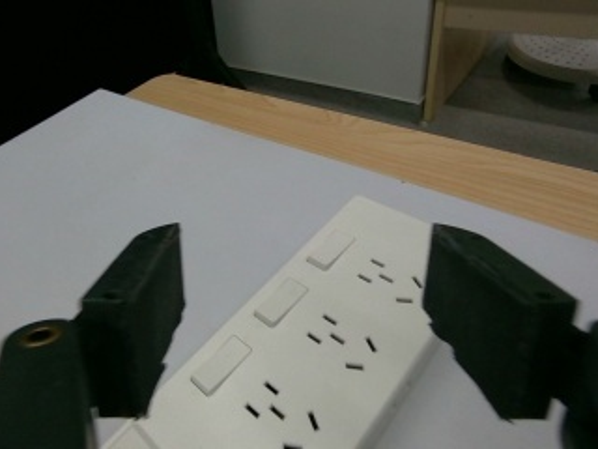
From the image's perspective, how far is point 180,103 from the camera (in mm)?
485

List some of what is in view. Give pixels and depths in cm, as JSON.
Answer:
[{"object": "strip", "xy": [313, 345], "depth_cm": 19.3}]

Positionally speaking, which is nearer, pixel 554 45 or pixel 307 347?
pixel 307 347

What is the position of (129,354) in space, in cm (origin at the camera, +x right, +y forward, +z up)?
(-2.9, 6.8, -2.3)

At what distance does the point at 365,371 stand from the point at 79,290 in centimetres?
19.7

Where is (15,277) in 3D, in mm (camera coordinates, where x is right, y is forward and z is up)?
(-206, 278, -39)

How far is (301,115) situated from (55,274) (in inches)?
11.07

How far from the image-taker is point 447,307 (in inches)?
3.72

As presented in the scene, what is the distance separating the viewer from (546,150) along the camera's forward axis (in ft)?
4.24

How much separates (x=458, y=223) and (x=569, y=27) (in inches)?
44.01

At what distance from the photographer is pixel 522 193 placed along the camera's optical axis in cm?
31.5

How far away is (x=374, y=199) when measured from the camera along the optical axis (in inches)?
11.74

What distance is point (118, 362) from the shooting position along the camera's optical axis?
6.8 centimetres

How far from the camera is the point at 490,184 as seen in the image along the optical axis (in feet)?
1.07

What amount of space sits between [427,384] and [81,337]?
0.581 ft

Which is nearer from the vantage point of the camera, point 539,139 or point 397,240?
point 397,240

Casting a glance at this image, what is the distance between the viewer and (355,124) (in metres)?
0.41

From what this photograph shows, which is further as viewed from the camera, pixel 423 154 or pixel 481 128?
pixel 481 128
